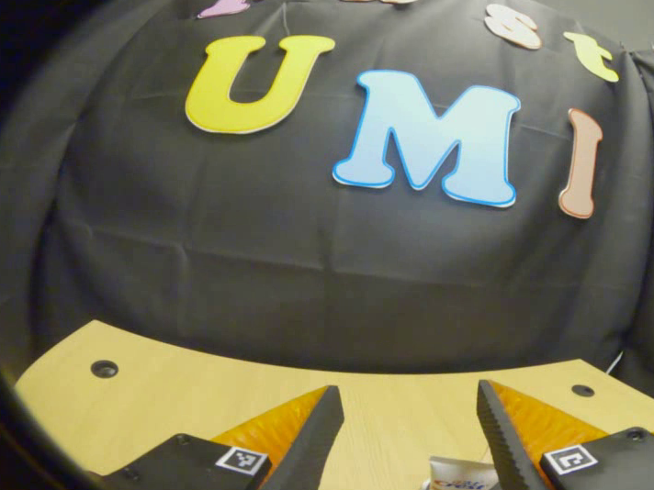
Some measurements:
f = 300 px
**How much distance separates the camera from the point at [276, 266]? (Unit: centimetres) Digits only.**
64.4

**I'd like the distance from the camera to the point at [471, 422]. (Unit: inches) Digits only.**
13.8

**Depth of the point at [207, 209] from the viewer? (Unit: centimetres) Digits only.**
64.9

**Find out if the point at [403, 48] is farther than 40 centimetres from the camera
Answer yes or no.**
Yes

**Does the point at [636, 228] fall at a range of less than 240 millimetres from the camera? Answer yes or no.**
No

